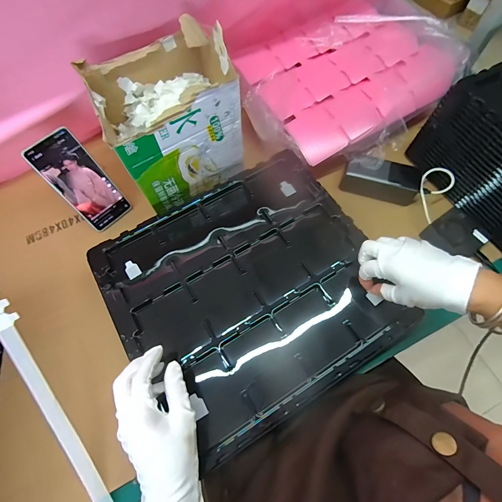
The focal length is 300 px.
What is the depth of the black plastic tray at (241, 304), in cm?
43.7
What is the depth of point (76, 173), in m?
0.494
